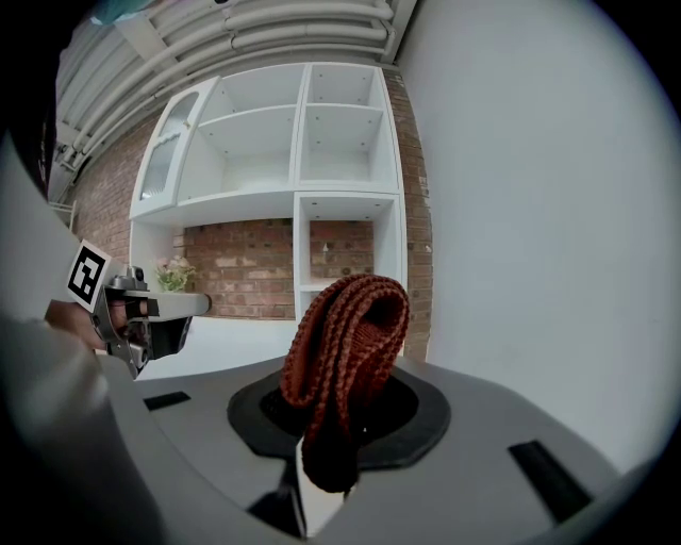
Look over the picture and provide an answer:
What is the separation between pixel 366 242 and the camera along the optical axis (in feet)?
2.374

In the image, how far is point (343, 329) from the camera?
0.063 meters

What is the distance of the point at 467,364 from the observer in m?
0.487

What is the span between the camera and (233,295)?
2.247ft

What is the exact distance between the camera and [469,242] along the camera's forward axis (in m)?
0.518

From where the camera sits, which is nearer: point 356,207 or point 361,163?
point 356,207

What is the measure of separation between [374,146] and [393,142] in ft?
0.550

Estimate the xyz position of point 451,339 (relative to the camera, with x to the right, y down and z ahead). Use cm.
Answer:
(48.6, 30.2, 60.3)

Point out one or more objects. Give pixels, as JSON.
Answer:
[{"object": "folded dark red knitted cloth", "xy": [346, 367]}]

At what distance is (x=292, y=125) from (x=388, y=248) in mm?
572

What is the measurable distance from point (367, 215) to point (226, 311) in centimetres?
78.7

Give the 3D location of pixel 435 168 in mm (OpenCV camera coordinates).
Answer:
(470, -515, 662)

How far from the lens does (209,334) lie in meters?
0.590

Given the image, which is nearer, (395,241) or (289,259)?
(395,241)

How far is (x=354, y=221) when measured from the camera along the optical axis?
71.5 centimetres

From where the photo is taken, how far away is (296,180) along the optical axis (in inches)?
15.32

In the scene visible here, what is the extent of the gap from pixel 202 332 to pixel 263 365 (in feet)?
2.715

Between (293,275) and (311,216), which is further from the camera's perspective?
(293,275)
